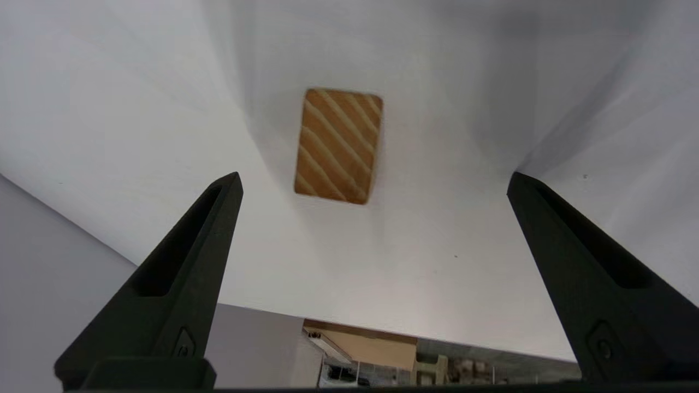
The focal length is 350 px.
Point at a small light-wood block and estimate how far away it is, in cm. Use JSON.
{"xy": [339, 146], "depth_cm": 11.5}
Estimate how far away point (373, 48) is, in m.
0.099
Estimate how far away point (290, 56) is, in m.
0.107
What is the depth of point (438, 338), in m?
0.326
